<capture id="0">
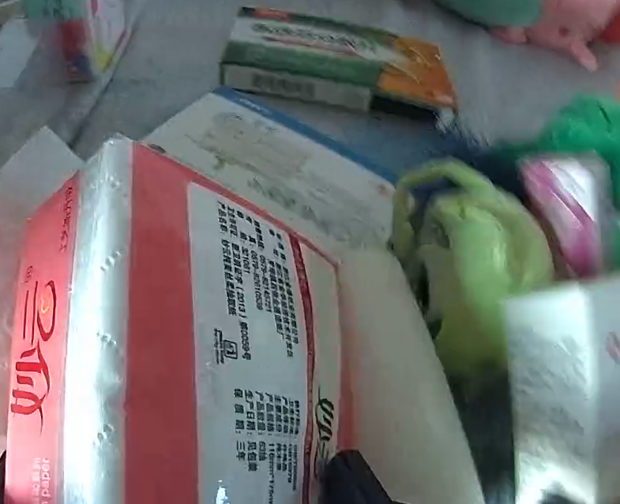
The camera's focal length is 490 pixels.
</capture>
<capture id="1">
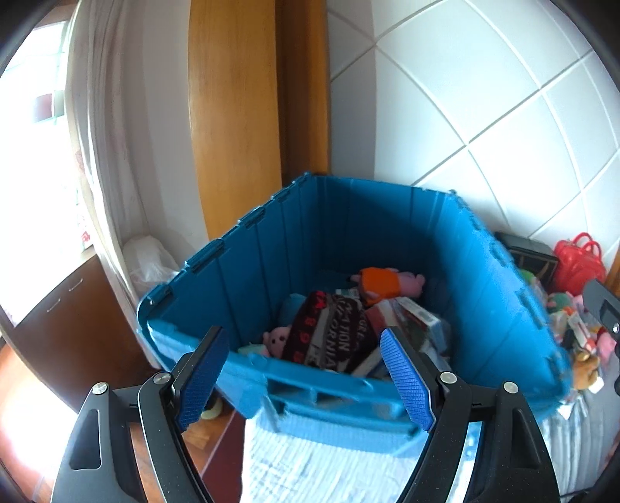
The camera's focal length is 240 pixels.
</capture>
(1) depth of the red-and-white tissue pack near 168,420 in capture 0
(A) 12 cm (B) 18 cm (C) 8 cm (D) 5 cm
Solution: C
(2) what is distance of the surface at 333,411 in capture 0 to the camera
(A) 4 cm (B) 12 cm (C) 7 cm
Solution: B
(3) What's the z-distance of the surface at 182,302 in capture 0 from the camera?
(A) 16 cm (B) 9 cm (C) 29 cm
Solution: B
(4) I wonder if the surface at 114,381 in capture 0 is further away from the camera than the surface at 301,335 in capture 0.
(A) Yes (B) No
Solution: B
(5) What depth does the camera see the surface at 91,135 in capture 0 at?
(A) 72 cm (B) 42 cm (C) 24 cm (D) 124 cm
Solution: C
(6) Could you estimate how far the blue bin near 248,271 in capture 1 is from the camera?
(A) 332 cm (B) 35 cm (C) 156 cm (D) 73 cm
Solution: B
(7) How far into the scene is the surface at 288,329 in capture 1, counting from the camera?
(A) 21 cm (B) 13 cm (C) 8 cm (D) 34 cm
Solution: D
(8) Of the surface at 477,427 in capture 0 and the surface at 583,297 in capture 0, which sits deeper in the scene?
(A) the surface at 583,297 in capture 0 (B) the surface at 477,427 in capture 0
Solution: B
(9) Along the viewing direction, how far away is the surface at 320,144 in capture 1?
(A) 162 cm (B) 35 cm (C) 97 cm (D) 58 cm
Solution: D
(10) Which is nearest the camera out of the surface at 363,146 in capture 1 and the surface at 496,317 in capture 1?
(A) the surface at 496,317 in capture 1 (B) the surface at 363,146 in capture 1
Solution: A
